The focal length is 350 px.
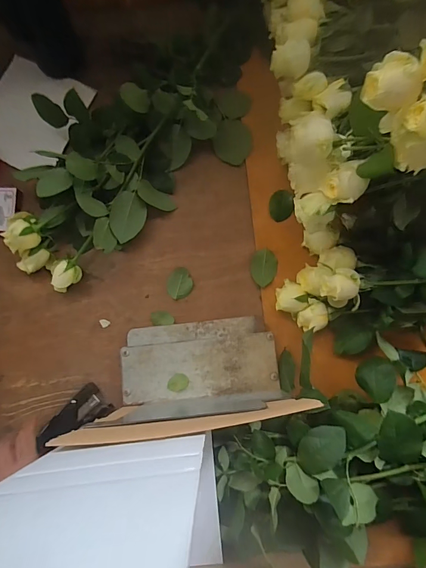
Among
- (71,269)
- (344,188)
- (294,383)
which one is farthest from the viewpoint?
(71,269)

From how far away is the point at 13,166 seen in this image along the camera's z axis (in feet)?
1.893

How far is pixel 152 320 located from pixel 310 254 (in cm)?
25.8

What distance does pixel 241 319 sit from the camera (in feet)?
1.656

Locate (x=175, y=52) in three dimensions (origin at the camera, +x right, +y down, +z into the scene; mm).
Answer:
(-58, -358, 549)

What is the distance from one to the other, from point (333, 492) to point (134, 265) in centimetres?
39.5

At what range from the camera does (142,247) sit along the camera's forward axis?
0.544 meters

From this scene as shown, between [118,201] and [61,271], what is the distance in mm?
133

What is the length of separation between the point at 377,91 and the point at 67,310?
1.560ft

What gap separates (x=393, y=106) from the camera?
11.34 inches

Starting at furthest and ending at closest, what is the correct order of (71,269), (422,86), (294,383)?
(71,269) → (294,383) → (422,86)

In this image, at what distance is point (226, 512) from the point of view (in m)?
0.391

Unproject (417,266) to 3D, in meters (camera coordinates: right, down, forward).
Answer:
(0.266, -0.022, 0.452)

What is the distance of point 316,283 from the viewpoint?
0.475 meters

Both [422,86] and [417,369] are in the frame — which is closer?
[422,86]

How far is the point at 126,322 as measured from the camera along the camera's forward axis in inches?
20.78

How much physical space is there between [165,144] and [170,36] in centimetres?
16.0

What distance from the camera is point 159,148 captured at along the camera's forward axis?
1.800 feet

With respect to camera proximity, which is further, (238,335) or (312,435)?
(238,335)

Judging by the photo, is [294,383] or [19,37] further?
[19,37]

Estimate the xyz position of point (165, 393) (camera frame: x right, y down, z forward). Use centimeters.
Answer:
(-6.6, 15.2, 48.2)

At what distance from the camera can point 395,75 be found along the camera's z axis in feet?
0.893

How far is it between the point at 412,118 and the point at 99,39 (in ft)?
1.685
